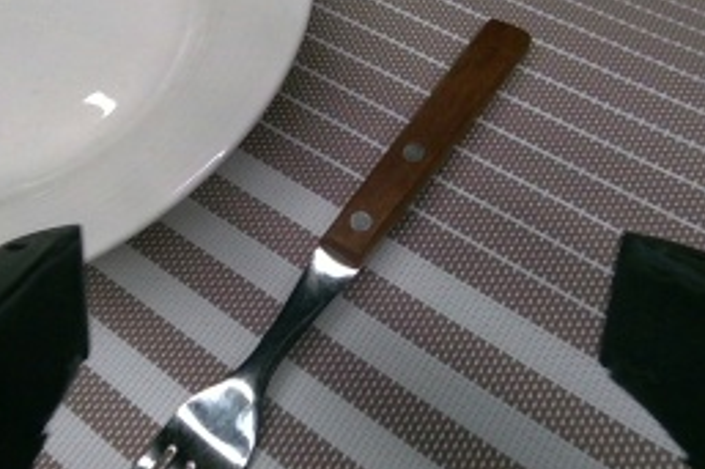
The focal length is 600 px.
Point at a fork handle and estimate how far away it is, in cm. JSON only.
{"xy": [492, 53], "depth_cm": 19.2}
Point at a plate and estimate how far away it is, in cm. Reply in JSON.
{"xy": [1, 47], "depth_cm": 21.3}
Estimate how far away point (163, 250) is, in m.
0.181
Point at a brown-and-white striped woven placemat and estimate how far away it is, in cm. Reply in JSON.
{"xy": [453, 426], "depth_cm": 15.3}
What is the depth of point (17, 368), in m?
0.071
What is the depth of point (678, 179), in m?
0.177
